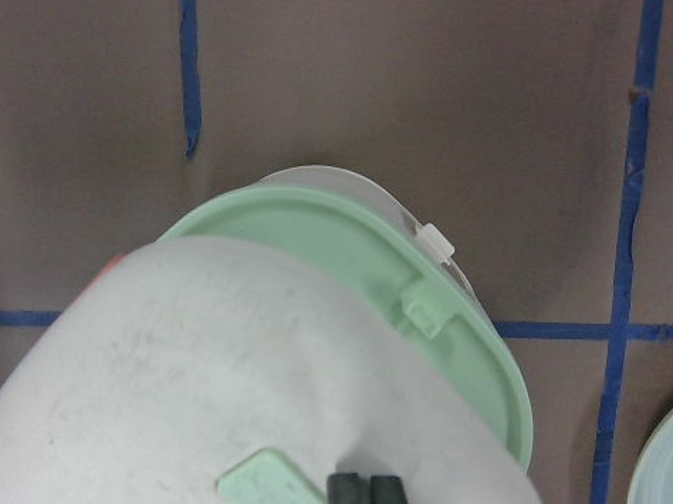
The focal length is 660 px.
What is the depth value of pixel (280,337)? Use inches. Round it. About 7 inches.
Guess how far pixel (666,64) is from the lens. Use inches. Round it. About 14 inches.
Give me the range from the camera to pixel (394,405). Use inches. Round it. About 7 inches.
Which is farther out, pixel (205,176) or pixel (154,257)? Pixel (205,176).
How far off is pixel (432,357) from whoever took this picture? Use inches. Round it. About 9 inches.
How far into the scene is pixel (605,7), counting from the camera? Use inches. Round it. About 13 inches.
